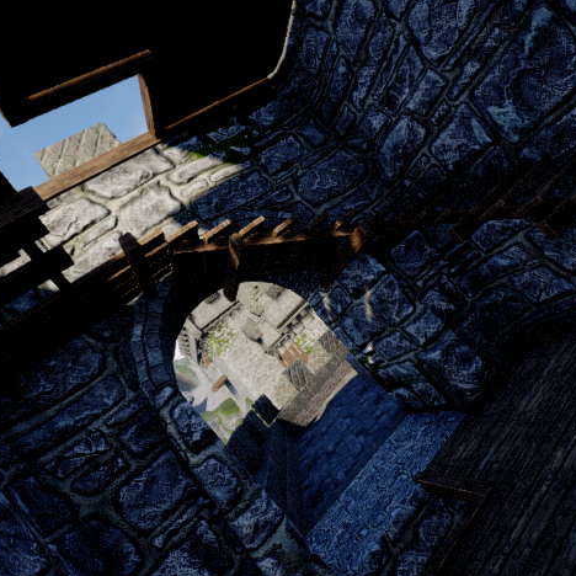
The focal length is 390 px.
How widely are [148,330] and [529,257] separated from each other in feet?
16.5

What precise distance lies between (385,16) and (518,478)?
5276 mm

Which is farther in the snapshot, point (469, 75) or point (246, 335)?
point (246, 335)

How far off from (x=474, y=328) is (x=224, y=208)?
403 cm

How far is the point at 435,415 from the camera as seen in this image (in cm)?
627

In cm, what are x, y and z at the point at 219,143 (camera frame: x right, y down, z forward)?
(-101, -218, 605)

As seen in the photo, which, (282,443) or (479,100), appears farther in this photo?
(282,443)

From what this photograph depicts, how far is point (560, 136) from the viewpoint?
13.0 ft

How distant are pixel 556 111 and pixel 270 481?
682 cm

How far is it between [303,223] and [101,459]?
3834mm

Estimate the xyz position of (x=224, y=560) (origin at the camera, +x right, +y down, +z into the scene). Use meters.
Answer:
(-0.67, 2.94, 4.27)

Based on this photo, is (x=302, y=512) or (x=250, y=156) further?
(x=302, y=512)

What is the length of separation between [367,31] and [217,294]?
123ft

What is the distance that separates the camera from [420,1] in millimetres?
4281

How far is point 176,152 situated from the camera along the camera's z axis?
5855mm

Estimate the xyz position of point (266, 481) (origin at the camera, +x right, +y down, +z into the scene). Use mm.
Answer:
(-352, 3347, 6810)

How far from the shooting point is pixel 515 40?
3.79 metres

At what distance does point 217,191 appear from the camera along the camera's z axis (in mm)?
5768

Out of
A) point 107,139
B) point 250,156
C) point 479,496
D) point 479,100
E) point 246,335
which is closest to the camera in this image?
point 479,496

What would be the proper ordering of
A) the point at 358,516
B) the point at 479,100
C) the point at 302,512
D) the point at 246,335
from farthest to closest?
the point at 246,335, the point at 302,512, the point at 358,516, the point at 479,100

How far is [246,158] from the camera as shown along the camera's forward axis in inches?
238

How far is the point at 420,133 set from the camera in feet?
17.3

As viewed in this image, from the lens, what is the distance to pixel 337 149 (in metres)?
6.37
